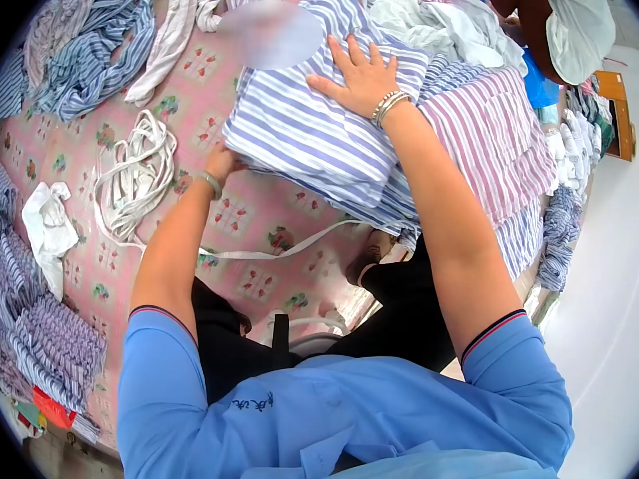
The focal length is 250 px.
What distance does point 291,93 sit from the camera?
274 millimetres

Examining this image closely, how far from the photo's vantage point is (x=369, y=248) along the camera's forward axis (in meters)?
0.688

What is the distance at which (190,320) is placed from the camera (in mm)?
264

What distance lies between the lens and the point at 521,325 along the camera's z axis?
0.158 m

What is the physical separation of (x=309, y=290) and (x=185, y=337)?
527 millimetres

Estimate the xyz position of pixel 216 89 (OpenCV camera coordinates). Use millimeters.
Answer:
(-258, -363, 478)

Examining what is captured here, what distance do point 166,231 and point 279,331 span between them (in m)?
0.315

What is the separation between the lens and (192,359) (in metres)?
0.207

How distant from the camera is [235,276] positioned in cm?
64.9

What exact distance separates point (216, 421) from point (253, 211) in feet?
1.695

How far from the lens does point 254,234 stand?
625mm

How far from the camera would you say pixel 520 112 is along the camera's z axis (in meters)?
0.304

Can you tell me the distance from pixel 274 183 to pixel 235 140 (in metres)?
0.297

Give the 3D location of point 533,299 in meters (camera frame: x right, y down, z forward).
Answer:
(1.536, 0.438, 1.228)

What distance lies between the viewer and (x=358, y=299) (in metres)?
0.824

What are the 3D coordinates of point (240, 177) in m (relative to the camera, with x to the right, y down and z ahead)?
(-0.193, -0.150, 0.566)

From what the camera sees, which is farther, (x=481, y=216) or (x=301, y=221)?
(x=301, y=221)

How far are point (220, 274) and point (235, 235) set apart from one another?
118 millimetres

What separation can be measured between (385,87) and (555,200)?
1517mm
